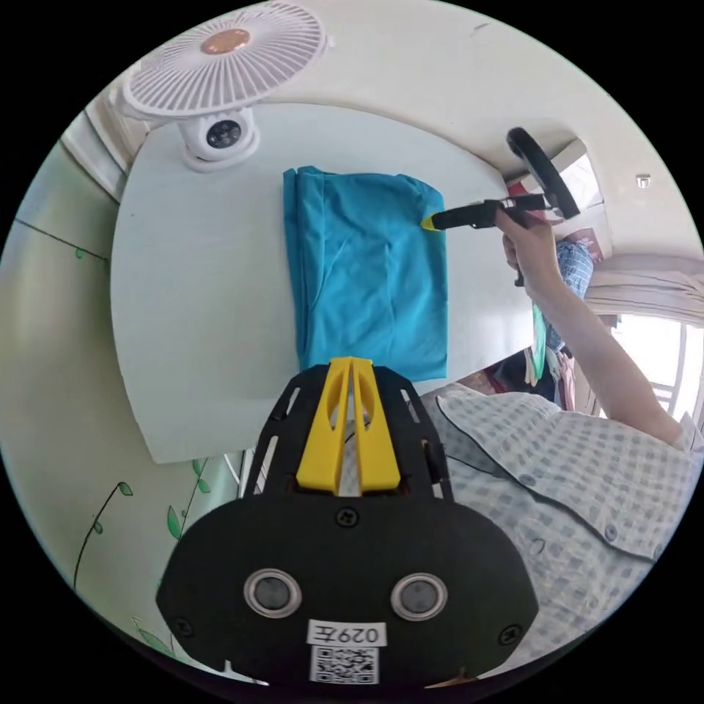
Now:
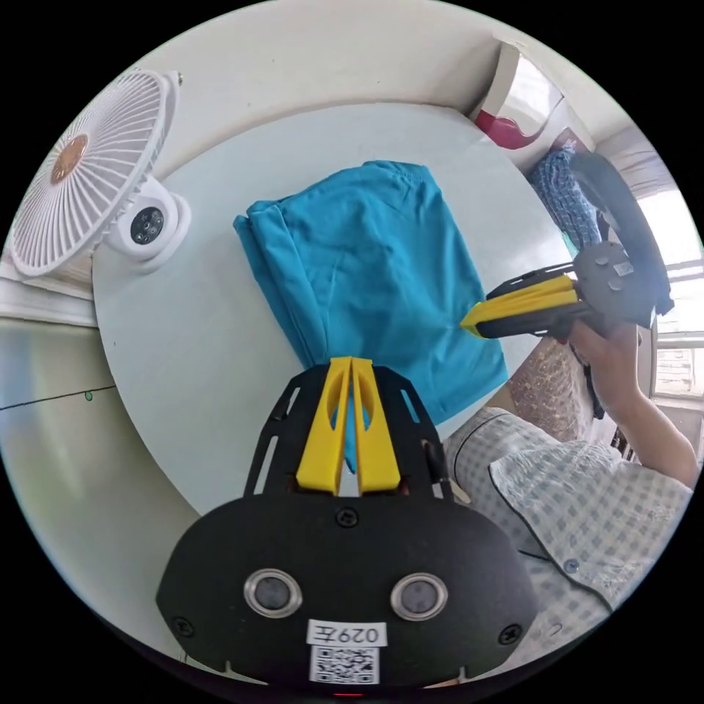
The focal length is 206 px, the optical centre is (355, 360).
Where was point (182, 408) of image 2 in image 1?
[196, 302]
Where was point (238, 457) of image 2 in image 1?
[247, 390]
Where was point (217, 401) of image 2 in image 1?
[252, 310]
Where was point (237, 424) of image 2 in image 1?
[266, 348]
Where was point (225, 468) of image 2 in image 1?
[220, 401]
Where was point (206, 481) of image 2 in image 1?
[183, 413]
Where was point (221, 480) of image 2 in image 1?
[207, 416]
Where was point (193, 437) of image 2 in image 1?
[192, 346]
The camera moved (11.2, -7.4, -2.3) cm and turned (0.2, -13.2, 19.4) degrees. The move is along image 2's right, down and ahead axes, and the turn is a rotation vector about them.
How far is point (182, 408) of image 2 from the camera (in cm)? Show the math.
In image 1: (196, 302)
Lens distortion: too large to triangulate
Depth ≈ 22.2 cm
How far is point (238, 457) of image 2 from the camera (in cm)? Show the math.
In image 1: (247, 390)
Lens distortion: too large to triangulate
Depth ≈ 24.1 cm
